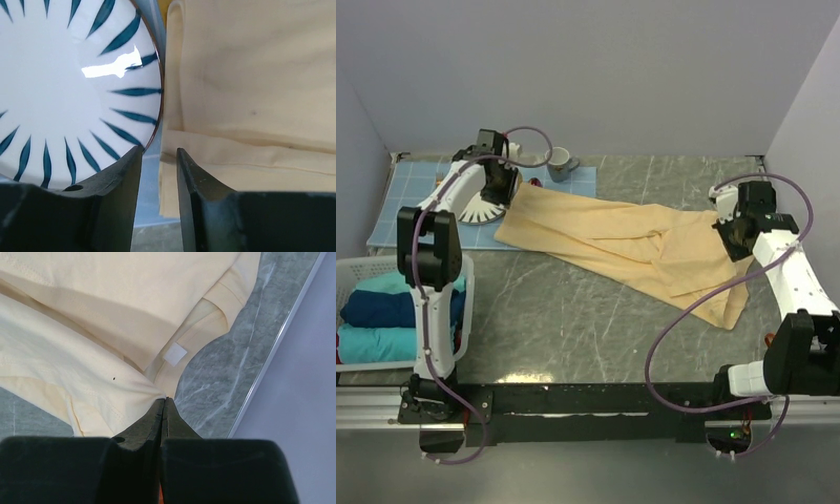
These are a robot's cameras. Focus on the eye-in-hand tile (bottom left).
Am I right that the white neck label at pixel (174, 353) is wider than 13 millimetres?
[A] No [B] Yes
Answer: B
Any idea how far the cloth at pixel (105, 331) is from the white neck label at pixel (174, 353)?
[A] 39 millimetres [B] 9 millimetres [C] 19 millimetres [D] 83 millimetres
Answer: D
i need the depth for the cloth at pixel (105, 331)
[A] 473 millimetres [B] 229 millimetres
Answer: B
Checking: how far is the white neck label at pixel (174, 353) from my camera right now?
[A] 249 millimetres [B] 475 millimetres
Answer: A
